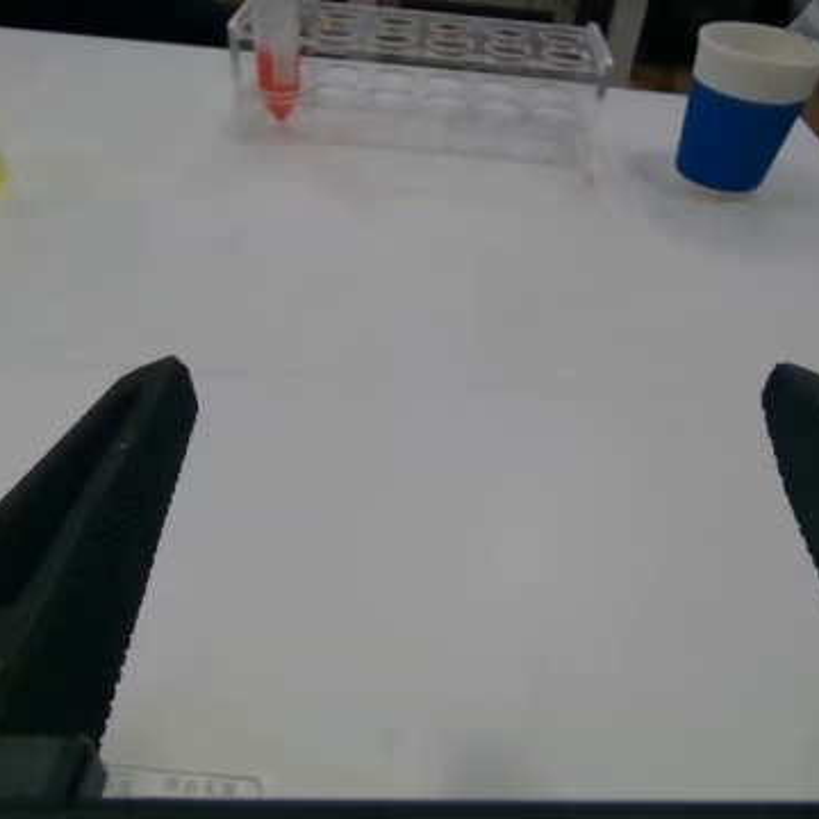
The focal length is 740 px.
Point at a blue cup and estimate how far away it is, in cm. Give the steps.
Pixel: (760, 64)
Edges: (691, 98), (795, 119)
Span in the image = sqrt((795 - 691)^2 + (119 - 98)^2) = 106 px
Real span ≈ 6.4 cm
Distance = focal length * real span / span in the image = 740 * 6.4 / 106 = 44.7 cm
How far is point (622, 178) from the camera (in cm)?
50.1
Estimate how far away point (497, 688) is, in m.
0.234
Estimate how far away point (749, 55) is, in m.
0.421
